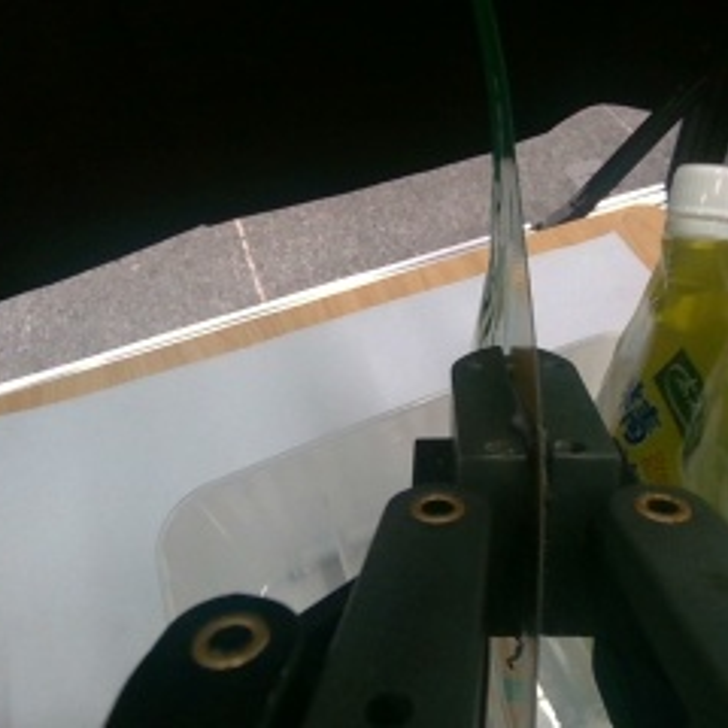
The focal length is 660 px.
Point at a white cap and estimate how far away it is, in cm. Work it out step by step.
Pixel: (708, 183)
Edge pixels: (703, 165), (703, 235)
Apparent size = 235 - 165 = 70 px
True size ≈ 2.0 cm
Distance from the camera = focal length · true size / apparent size = 660 · 2.0 / 70 = 18.9 cm
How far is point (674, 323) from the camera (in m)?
0.196
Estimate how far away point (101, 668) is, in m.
0.318
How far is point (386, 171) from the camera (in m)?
1.360
